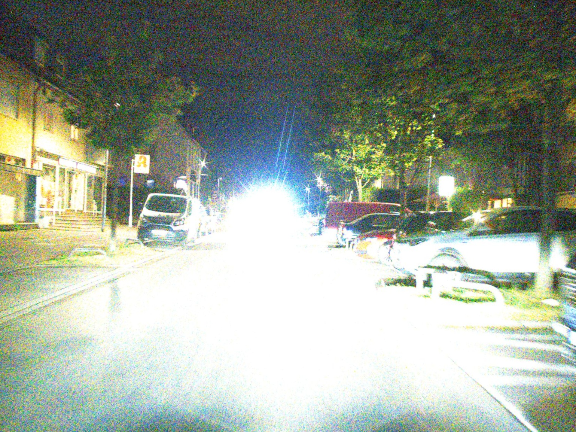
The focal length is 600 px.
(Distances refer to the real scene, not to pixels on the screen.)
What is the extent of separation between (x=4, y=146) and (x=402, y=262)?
68.0 ft

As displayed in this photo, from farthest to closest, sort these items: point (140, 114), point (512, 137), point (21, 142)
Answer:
point (512, 137) → point (21, 142) → point (140, 114)

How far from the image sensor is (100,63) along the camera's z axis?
1652cm

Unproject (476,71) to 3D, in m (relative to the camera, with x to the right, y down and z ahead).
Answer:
(2.55, -1.86, 8.12)

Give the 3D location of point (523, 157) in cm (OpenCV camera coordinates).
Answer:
(1501, -357, 3839)

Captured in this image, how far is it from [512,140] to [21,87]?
937 inches

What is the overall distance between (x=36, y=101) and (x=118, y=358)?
2640cm

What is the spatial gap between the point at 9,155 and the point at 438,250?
21.8m

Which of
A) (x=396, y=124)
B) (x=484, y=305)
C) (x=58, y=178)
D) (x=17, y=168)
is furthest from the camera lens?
(x=58, y=178)

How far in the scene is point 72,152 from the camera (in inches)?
1378

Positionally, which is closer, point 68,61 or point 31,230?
point 68,61

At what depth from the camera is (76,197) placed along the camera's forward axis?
120 ft

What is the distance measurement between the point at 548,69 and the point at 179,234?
17788 mm

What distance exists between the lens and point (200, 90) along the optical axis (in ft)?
60.1

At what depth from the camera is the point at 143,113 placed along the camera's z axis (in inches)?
689

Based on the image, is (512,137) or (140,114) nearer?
(140,114)

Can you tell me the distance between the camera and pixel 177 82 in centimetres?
1645

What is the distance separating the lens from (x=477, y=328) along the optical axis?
25.5 feet

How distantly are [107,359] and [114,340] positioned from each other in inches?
32.8

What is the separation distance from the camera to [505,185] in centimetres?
4094

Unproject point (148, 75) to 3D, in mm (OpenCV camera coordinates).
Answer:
(-4038, -3874, 17568)

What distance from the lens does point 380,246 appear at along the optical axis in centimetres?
1711

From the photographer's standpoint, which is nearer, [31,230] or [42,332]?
[42,332]
